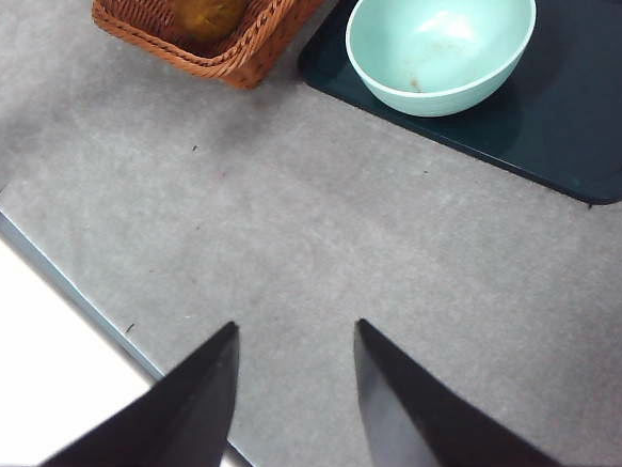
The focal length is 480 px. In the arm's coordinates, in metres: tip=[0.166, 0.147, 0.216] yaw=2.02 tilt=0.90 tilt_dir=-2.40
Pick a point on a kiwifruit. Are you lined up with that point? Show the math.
Kiwifruit: pixel (212, 1)
Where the gripper would land if lowered vertically: (408, 415)
Offset right in the picture ≈ -0.121 m
Offset up in the picture ≈ 0.325 m
Picture right, in the arm's axes = (cos(yaw), sin(yaw)) = (cos(2.02), sin(2.02)) = (-0.434, 0.901)
Picture up, in the arm's axes = (-sin(yaw), cos(yaw)) = (-0.901, -0.434)
Move = offset right × picture right + offset up × picture up = -0.121 × (-0.434, 0.901) + 0.325 × (-0.901, -0.434) = (-0.240, -0.250) m
New position = tip + move = (0.166, 0.147) + (-0.240, -0.250) = (-0.074, -0.103) m
Distance to move = √((-0.240)² + (-0.250)²) = 0.347 m
Lined up (within 0.02 m)? 0.347 ≥ 0.02, so no
